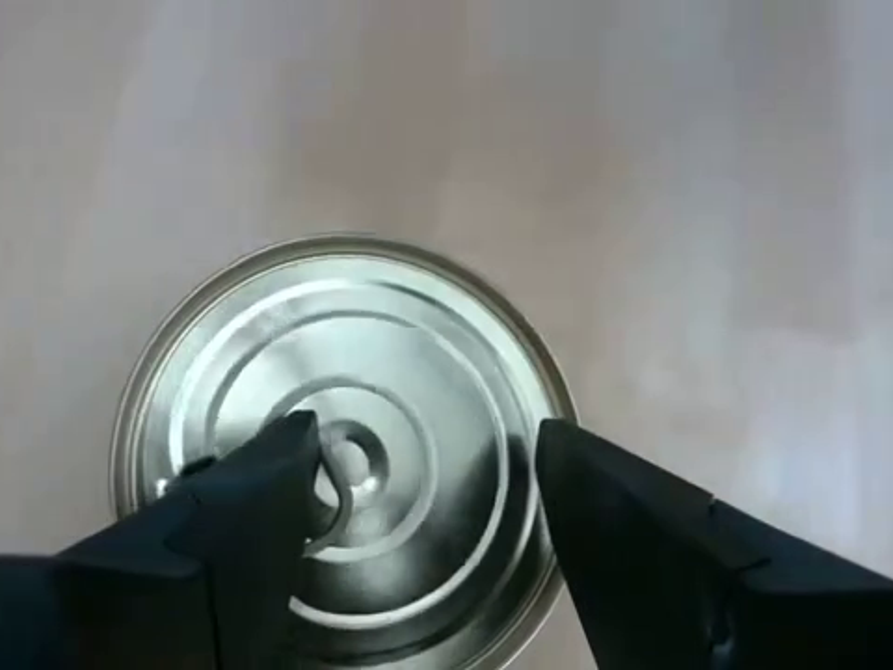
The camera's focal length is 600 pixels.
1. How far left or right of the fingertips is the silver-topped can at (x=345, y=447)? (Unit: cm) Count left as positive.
1.4
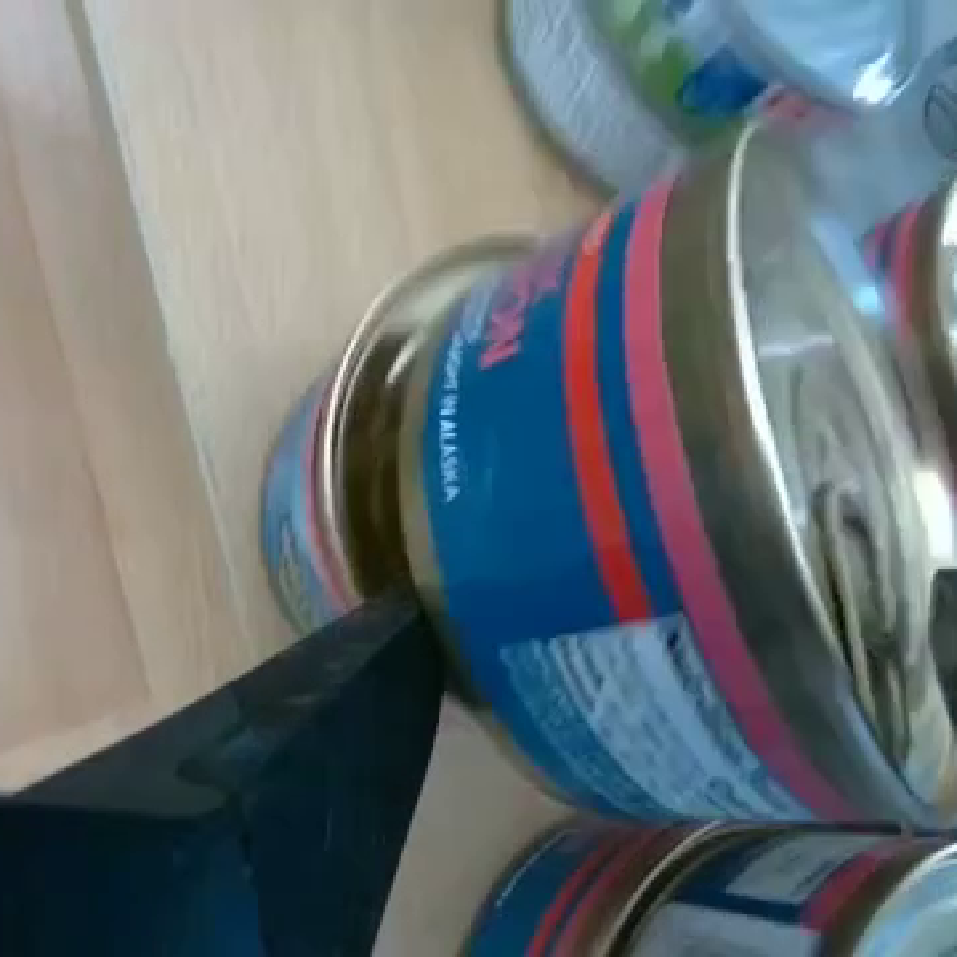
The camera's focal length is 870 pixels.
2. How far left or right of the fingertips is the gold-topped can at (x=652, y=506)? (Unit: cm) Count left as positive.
0.5
